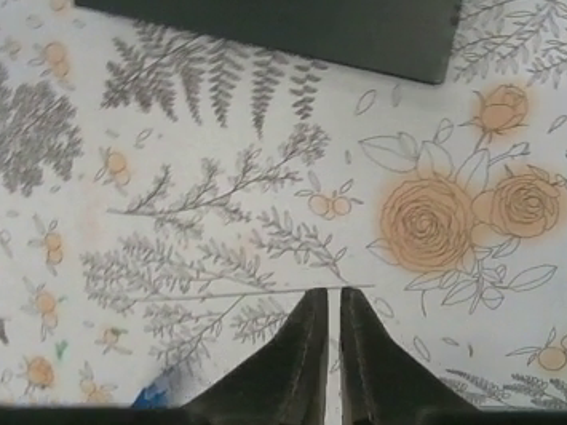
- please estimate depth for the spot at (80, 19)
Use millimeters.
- It's 304 mm away.
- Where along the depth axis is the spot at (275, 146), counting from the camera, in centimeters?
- That's 28.1 cm.
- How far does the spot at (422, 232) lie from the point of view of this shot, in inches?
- That's 10.4 in.
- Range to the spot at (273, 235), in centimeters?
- Close to 29.1 cm.
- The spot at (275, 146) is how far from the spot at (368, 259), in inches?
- I get 2.6 in.
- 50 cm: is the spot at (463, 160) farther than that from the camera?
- no
